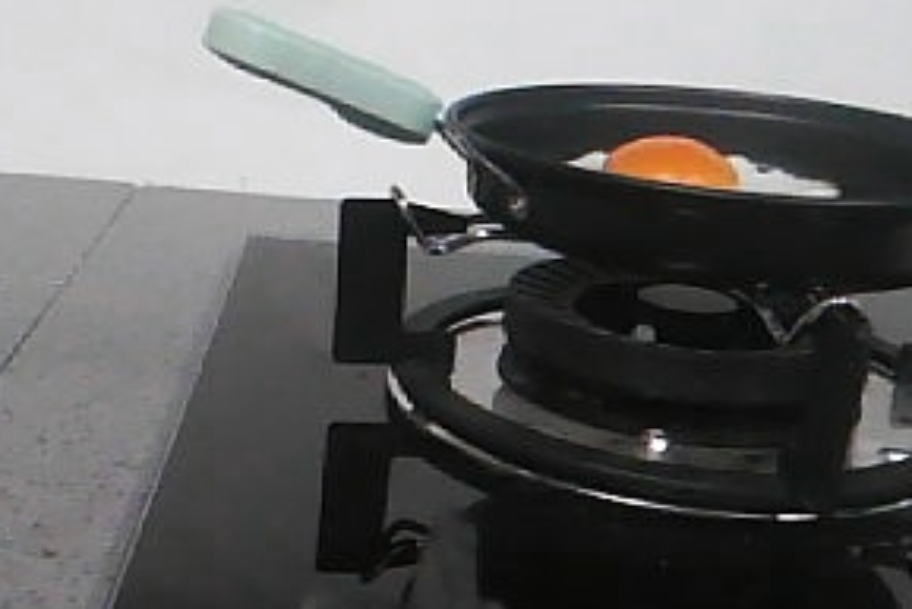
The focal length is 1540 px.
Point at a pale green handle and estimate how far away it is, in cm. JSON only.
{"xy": [317, 61], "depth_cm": 37.9}
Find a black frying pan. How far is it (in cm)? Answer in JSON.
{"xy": [758, 238], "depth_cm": 38.0}
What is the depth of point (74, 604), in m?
0.340
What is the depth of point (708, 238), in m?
0.382
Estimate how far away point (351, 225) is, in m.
0.438
